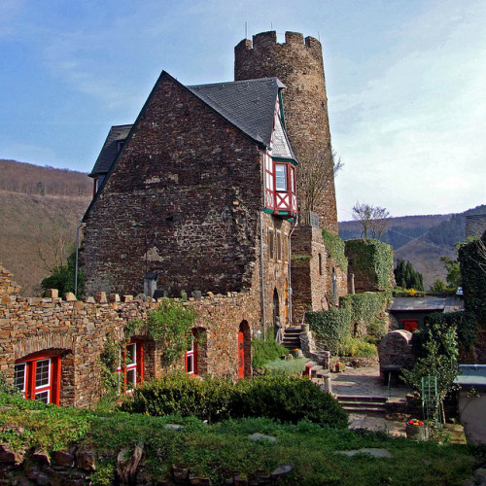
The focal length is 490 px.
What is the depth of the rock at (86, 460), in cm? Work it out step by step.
Edge pixels: (85, 451), (85, 471)
True span ≈ 29.4 cm
Span in pixels = 471 - 451 = 20 px
Depth = focal length · true span / span in pixels = 490 · 29.4 / 20 = 720.3 cm
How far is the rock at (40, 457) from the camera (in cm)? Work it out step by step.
Edge pixels: (32, 457), (49, 457)
True span ≈ 26.1 cm
Span in pixels = 49 - 32 = 17 px
Depth = focal length · true span / span in pixels = 490 · 26.1 / 17 = 752.3 cm
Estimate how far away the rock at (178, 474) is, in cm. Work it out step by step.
Edge pixels: (180, 466), (180, 485)
True span ≈ 26.3 cm
Span in pixels = 485 - 466 = 19 px
Depth = focal length · true span / span in pixels = 490 · 26.3 / 19 = 678.3 cm
